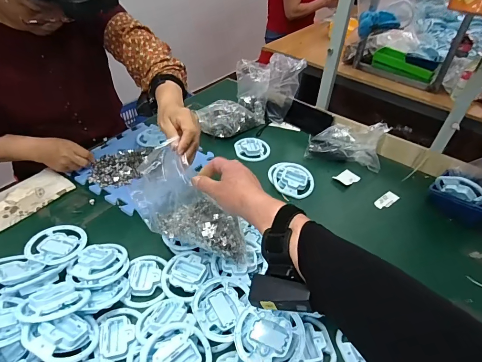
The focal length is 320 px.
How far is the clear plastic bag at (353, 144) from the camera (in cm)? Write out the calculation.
Edge pixels: (305, 151), (380, 169)
True size ≈ 21.5 cm
Apparent size = √((380 − 305)² + (169 − 151)²) = 77 px
Distance from the camera = focal length × true size / apparent size = 320 × 21.5 / 77 = 89.4 cm
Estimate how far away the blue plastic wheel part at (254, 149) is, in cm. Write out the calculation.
Edge pixels: (234, 149), (270, 149)
True size ≈ 10.2 cm
Apparent size = 270 − 234 = 36 px
Distance from the camera = focal length × true size / apparent size = 320 × 10.2 / 36 = 90.7 cm
